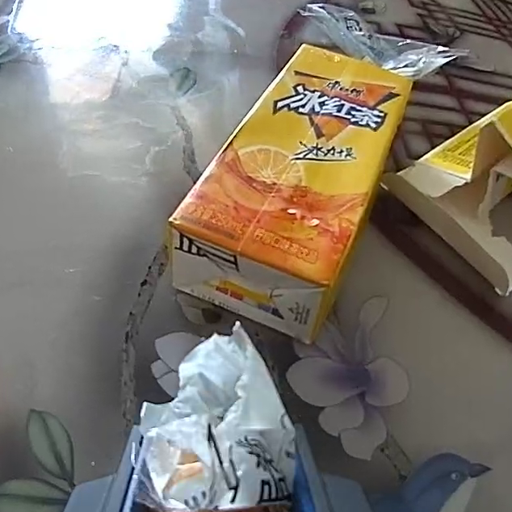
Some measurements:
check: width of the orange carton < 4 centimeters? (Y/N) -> N
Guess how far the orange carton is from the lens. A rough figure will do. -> approx. 15 centimeters
